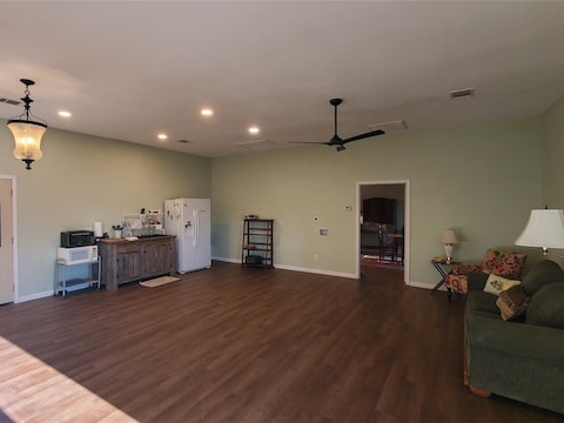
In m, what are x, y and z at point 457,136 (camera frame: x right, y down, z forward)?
(3.10, -1.34, 6.15)

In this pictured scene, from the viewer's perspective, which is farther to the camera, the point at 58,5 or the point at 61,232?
the point at 61,232

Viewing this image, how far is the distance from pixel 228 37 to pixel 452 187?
202 inches

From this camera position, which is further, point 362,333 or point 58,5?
point 362,333

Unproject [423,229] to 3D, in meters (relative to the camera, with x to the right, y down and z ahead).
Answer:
(2.65, 0.35, 6.45)

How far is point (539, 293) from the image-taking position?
10.7ft

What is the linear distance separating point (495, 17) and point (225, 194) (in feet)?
23.3

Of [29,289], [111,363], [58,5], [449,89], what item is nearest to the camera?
[58,5]

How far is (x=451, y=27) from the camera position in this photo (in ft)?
8.74

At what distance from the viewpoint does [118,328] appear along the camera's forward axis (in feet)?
12.8

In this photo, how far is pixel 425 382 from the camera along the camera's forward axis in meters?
3.02

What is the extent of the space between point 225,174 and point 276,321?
5.34 meters

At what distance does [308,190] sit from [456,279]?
3451 millimetres

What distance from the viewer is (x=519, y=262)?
4924 mm

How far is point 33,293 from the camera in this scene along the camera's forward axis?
499 cm

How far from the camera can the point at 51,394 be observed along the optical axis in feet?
8.18

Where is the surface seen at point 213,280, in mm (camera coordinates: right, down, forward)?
(-1466, 1444, 6610)

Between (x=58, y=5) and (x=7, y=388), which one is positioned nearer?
(x=58, y=5)

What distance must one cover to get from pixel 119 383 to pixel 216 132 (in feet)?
14.4

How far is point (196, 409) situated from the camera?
7.98 ft

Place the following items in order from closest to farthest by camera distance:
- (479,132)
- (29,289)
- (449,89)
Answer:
(449,89) → (29,289) → (479,132)

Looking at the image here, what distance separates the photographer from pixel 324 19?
2.44 metres

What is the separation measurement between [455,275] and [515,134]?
253 centimetres
